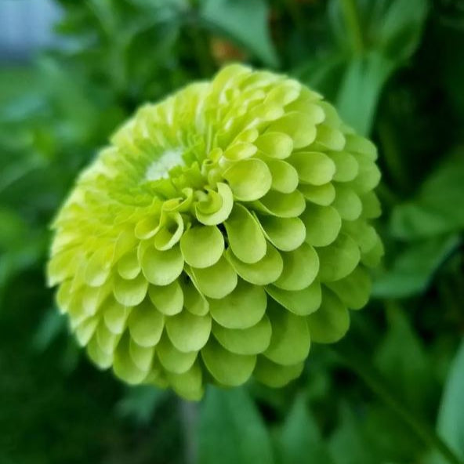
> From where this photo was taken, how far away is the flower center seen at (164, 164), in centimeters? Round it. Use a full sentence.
The flower center seen at (164, 164) is at a depth of 25 cm.
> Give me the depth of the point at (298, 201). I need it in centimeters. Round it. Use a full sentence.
Along the camera's viewing axis, the point at (298, 201) is 23 cm out.
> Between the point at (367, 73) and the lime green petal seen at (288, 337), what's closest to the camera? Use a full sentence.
Of the point at (367, 73) and the lime green petal seen at (288, 337), the camera is closer to the lime green petal seen at (288, 337).
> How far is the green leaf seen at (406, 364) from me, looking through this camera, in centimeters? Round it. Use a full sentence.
The range from the camera to the green leaf seen at (406, 364) is 34 cm.
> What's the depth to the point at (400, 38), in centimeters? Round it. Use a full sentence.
Measured from the camera, the point at (400, 38) is 33 cm away.
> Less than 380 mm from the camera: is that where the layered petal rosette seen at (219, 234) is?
Yes.
